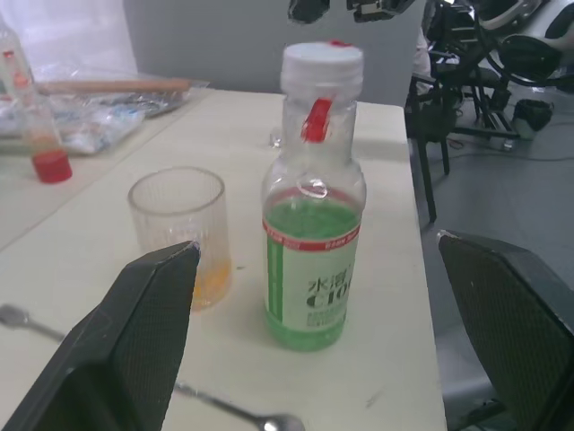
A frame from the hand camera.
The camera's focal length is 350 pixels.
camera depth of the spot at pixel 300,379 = 23 centimetres
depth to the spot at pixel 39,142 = 41 centimetres
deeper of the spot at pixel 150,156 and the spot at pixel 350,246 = the spot at pixel 150,156
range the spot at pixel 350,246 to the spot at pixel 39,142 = 39 centimetres
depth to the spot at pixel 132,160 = 49 centimetres
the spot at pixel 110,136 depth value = 49 centimetres
